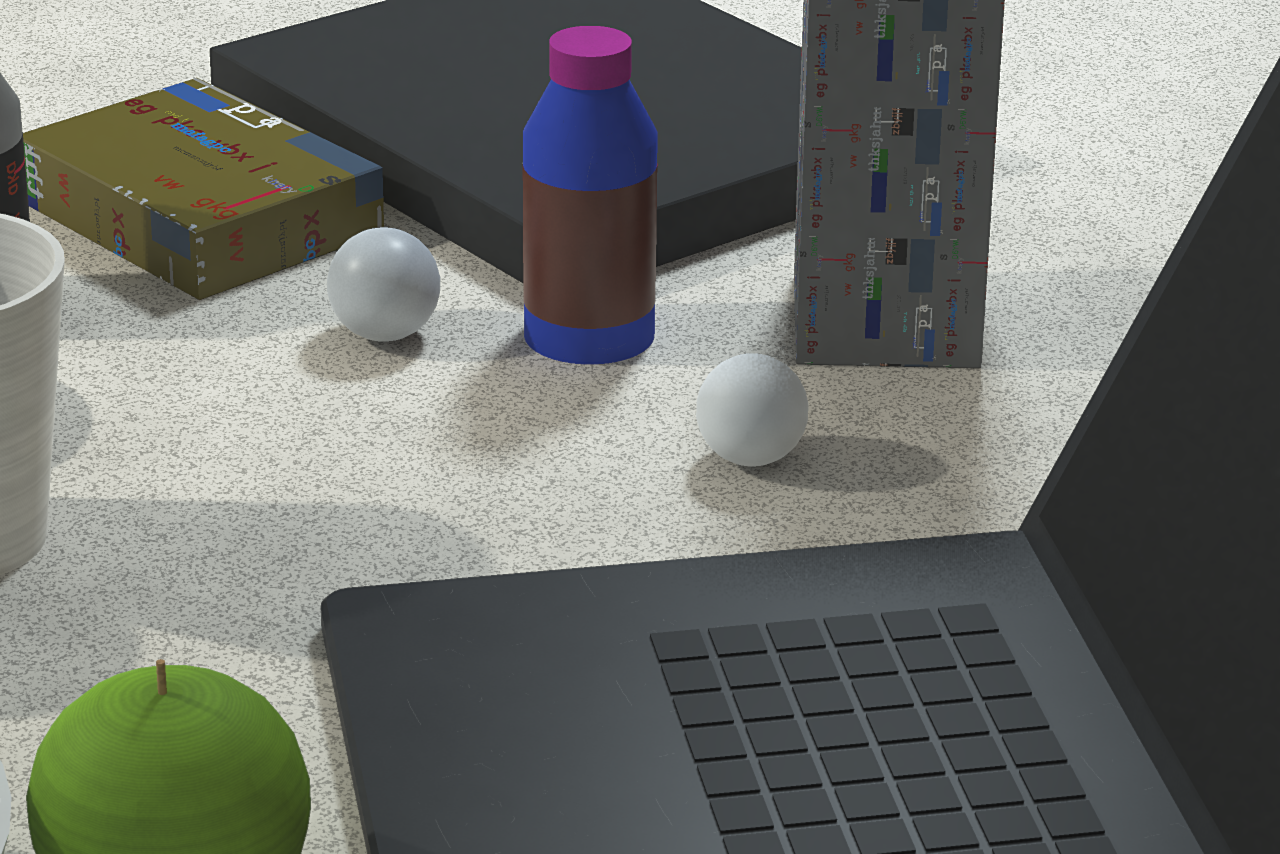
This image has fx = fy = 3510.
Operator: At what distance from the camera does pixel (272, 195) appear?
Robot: 4.5 ft
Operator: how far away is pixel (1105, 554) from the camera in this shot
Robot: 3.7 ft
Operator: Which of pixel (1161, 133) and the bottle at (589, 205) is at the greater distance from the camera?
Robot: pixel (1161, 133)
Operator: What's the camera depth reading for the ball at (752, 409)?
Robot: 4.0 ft
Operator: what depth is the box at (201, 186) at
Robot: 4.5 ft
